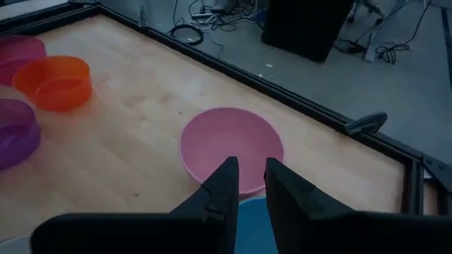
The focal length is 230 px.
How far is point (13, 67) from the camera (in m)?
0.468
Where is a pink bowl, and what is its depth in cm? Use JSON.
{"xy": [227, 132], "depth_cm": 38.6}
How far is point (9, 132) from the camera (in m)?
0.374
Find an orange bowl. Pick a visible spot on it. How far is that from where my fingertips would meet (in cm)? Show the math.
Where the fingertips would meet: pixel (250, 166), depth ~ 10.9 cm
Orange bowl: pixel (52, 80), depth ~ 46.6 cm
Forward = object depth - fingertip depth = 46.6 - 10.9 = 35.7 cm
Right of the fingertips ~ -37.0 cm
Down from the fingertips ~ -11.6 cm
Straight-line distance = sqrt(forward**2 + right**2 + down**2) = sqrt(35.7**2 + (-37.0)**2 + (-11.6)**2) = 52.7 cm
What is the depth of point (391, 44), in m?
2.211
